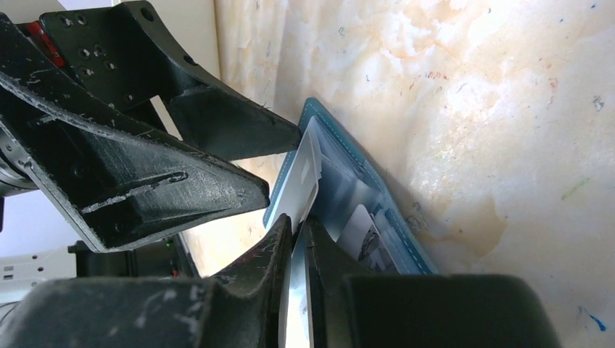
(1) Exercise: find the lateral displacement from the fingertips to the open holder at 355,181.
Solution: Right 26 mm
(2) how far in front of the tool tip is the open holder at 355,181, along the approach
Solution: 10 mm
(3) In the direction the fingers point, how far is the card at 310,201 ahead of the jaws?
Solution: 5 mm
